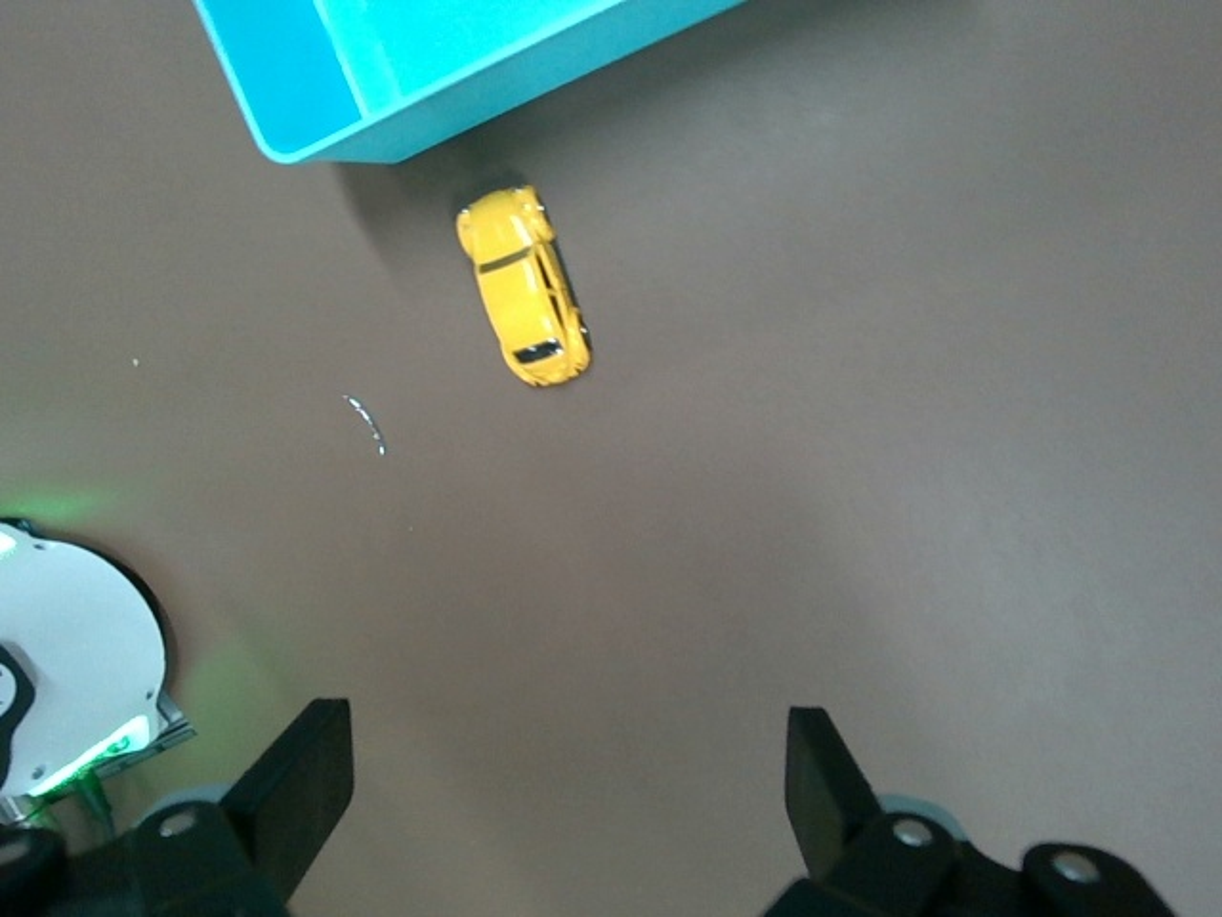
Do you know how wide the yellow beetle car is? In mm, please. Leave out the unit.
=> 44
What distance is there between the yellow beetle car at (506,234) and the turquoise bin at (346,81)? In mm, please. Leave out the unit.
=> 124
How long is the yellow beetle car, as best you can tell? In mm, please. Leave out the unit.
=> 105
